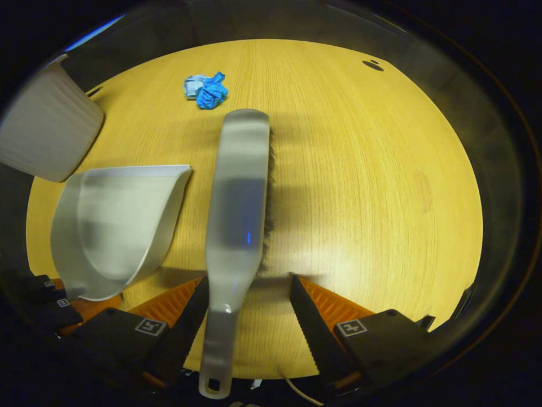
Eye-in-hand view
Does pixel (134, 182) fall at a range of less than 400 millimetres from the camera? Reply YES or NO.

YES

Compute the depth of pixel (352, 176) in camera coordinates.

170 millimetres

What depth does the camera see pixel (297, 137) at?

176 millimetres

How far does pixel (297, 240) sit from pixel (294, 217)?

23 millimetres

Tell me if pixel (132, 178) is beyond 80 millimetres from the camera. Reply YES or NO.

YES

